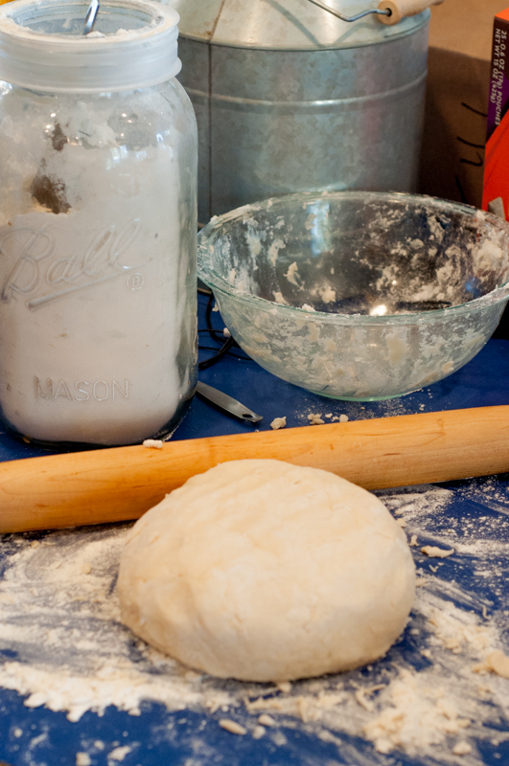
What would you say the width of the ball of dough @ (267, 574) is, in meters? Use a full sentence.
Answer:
Width-wise, the ball of dough @ (267, 574) comes in at 0.133 m.
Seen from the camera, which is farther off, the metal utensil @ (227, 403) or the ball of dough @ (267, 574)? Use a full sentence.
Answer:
Comparing the metal utensil @ (227, 403) with the ball of dough @ (267, 574), the object at greater depth is the metal utensil.
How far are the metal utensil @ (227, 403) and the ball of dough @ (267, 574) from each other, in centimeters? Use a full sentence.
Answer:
The vector from the metal utensil @ (227, 403) to the ball of dough @ (267, 574) has a length of 18.2 cm.
